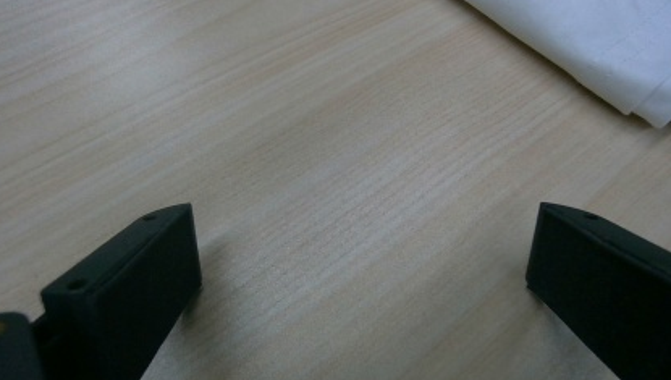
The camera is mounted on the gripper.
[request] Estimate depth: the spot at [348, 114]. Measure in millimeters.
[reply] 127 mm
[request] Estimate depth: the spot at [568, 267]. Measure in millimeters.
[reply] 71 mm
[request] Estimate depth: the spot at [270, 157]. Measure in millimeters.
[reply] 118 mm
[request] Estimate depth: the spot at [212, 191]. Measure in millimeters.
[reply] 112 mm
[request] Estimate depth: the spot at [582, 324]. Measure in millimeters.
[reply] 69 mm
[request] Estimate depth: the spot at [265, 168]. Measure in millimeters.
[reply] 116 mm
